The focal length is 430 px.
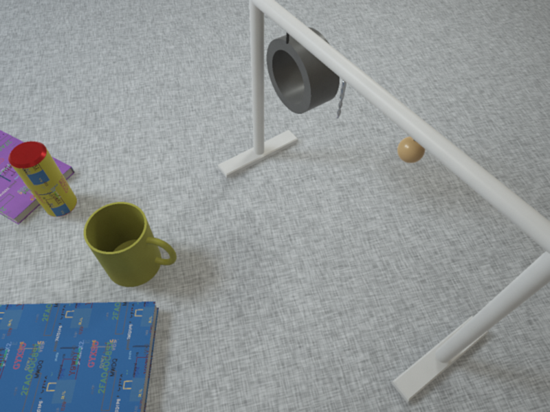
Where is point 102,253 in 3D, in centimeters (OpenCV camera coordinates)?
(-22.7, 6.2, 57.0)

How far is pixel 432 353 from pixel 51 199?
2.023ft

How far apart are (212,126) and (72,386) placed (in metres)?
0.510

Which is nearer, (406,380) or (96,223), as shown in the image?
(406,380)

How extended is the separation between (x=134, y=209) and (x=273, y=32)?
0.626 meters

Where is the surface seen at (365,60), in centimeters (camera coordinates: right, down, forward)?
(20.6, -33.1, 98.3)

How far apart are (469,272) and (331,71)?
1.260ft

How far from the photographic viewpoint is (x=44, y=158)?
24.80 inches

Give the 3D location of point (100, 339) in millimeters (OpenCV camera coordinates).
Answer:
(-236, 181, 585)

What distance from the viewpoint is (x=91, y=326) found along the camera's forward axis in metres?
0.595

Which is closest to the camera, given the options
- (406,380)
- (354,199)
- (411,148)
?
(411,148)

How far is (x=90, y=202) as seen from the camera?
744 millimetres

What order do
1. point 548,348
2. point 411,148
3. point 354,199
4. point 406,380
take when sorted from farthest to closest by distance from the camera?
point 354,199, point 548,348, point 406,380, point 411,148

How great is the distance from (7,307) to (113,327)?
6.22 inches

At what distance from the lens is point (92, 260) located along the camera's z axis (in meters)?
0.680

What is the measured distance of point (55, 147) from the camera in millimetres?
813

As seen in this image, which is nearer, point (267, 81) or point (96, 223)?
point (96, 223)

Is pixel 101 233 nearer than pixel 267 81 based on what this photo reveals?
Yes

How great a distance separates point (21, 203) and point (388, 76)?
0.765 m

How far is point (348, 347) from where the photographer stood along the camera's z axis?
61.0cm

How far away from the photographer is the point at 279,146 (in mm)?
810

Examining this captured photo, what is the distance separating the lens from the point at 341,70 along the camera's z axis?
0.470 meters

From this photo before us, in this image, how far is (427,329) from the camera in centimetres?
62.7
